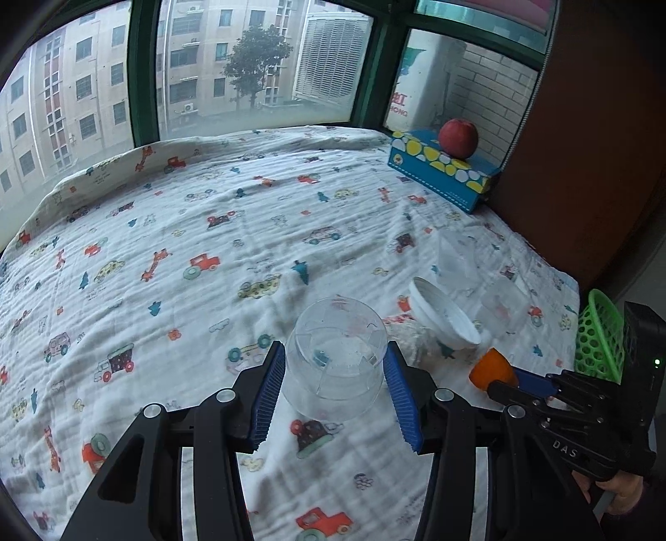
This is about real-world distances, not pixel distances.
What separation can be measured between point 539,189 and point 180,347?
621 millimetres

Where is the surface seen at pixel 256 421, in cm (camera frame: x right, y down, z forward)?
(-2.3, 4.3, 6.9)

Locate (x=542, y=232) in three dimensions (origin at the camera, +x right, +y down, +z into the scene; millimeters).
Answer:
(435, -104, 389)

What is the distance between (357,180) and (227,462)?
473mm

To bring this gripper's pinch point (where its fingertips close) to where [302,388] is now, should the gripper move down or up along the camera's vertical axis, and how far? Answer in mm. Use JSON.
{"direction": "down", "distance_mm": 28}

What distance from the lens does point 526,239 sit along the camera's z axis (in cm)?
42.5

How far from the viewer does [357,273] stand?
0.295 metres

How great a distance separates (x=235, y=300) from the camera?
243mm

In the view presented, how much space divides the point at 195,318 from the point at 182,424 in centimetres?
17.8

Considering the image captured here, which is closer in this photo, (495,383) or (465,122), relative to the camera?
(495,383)

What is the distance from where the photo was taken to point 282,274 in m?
0.272

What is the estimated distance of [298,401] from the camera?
0.138m

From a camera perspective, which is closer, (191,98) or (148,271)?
(148,271)

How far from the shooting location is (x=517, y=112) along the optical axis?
695 millimetres

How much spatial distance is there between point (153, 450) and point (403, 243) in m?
0.344

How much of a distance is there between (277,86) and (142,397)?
64.7 cm

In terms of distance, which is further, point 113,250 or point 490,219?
point 490,219

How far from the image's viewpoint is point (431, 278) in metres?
0.308

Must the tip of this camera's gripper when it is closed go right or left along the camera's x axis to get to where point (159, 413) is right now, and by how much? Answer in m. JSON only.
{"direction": "left", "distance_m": 0.056}

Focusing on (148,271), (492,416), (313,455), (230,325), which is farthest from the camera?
(148,271)

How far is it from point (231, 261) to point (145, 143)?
13.65 inches

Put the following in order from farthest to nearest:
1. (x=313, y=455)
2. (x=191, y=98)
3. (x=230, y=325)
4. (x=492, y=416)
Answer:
(x=191, y=98) > (x=230, y=325) > (x=313, y=455) > (x=492, y=416)

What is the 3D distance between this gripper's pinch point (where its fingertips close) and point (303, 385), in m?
0.033

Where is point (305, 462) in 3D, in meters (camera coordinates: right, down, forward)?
(-0.020, 0.132, 0.153)

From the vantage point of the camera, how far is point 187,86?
333 millimetres

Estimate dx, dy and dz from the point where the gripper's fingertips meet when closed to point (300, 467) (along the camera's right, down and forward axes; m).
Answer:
(-0.023, 0.100, 0.019)

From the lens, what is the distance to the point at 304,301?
25.7 centimetres
